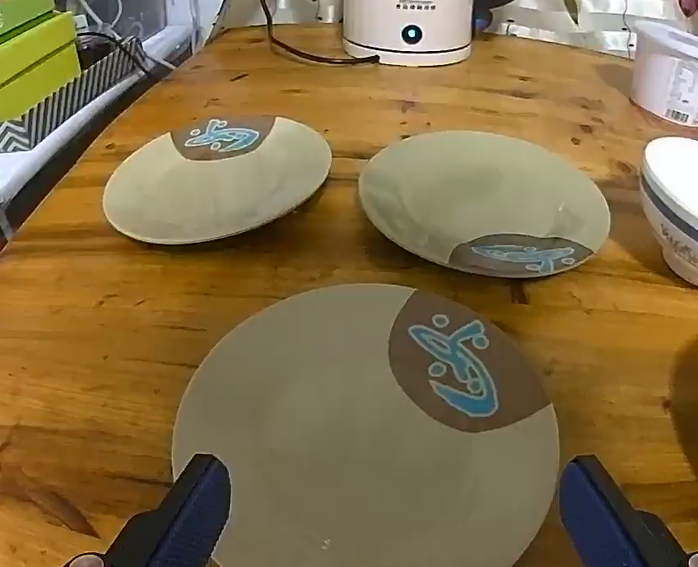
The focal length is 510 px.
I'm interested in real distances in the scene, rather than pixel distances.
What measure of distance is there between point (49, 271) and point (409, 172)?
23.6 cm

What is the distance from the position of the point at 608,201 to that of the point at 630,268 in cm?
7.1

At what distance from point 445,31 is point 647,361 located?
0.402 m

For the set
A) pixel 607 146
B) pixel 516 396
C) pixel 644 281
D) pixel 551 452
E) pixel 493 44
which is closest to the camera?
pixel 551 452

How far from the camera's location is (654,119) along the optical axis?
43.2 centimetres

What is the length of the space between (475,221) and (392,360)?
109 mm

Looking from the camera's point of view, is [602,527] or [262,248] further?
[262,248]

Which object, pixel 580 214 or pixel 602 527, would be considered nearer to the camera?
pixel 602 527

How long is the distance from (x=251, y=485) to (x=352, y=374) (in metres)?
0.065

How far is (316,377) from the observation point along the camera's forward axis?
21.4 centimetres

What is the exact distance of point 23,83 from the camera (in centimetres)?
42.2

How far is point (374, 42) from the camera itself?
0.492 metres

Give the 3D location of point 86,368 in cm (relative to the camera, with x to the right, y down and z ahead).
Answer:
(-13.2, 3.9, 22.7)

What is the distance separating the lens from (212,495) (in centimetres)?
9.5

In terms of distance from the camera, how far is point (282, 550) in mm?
157

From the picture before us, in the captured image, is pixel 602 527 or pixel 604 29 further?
pixel 604 29

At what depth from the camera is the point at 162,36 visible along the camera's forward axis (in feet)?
2.125

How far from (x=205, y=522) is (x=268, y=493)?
0.090 meters

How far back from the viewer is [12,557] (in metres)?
0.156

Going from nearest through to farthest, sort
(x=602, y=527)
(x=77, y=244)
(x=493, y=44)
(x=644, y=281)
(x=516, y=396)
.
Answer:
1. (x=602, y=527)
2. (x=516, y=396)
3. (x=644, y=281)
4. (x=77, y=244)
5. (x=493, y=44)

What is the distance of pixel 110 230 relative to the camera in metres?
0.306

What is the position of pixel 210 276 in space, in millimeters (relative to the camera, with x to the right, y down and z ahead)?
(-76, -5, 270)

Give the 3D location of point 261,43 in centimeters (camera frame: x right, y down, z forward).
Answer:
(-11.3, -30.2, 57.8)
